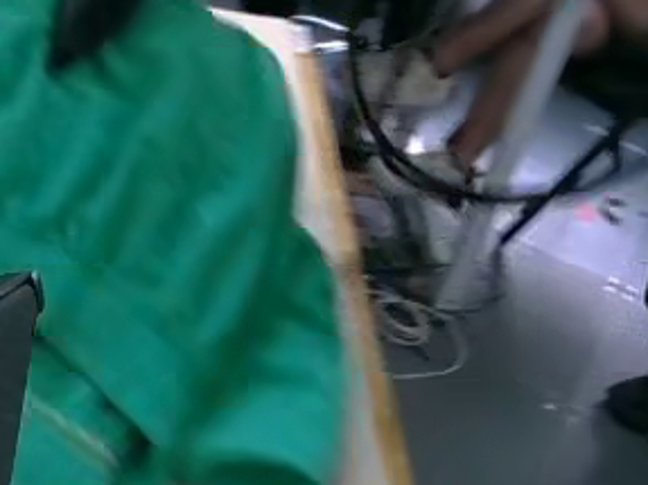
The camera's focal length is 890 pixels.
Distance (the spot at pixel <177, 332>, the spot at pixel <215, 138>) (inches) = 3.5
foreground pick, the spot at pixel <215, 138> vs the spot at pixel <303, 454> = spot at pixel <303, 454>
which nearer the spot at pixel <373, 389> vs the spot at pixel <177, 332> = spot at pixel <177, 332>
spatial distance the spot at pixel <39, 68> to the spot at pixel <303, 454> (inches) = 6.3
